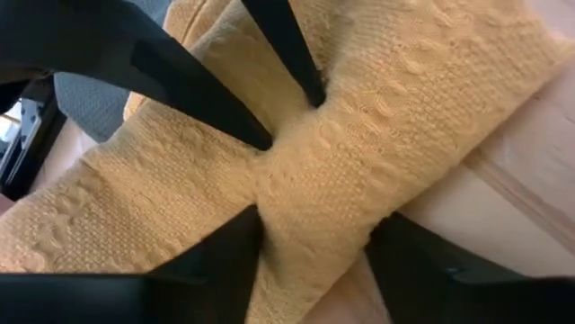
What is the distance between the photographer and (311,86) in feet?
0.308

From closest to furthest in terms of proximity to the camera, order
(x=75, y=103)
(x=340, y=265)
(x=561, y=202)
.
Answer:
1. (x=561, y=202)
2. (x=340, y=265)
3. (x=75, y=103)

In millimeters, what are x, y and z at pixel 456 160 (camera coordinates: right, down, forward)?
(50, -1, 87)

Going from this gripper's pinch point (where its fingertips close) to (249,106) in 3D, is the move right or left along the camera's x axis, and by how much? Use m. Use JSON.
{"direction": "left", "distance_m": 0.025}

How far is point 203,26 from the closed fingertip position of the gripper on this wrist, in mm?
91

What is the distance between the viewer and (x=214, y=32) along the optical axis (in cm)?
10.5

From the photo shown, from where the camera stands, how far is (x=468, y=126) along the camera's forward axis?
82 mm

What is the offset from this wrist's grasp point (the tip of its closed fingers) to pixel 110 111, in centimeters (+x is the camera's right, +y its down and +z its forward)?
(-13.0, -5.5, 8.4)

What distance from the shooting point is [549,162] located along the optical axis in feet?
0.249

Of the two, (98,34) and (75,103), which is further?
(75,103)

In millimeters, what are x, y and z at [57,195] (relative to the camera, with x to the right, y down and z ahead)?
(-83, 11, 103)

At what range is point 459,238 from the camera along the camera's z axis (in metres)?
0.085

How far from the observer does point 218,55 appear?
0.103 m

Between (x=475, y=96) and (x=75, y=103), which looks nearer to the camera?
(x=475, y=96)

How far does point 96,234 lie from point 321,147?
0.277 ft

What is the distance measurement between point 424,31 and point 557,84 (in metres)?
0.039

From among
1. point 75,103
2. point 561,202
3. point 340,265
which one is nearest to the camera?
point 561,202

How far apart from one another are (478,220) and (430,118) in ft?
0.107

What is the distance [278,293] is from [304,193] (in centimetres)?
3.8

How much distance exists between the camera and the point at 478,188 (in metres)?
0.084

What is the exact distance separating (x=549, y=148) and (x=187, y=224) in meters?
0.113

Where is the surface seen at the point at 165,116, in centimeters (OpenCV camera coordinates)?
(-4.6, -1.7, 10.6)

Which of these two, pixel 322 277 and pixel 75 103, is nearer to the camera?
pixel 322 277

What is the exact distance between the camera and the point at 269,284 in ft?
0.335

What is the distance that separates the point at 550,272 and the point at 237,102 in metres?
0.098

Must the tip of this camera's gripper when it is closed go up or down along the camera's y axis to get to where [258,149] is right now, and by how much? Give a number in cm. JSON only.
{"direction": "up", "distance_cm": 2.4}

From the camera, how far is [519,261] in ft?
0.250
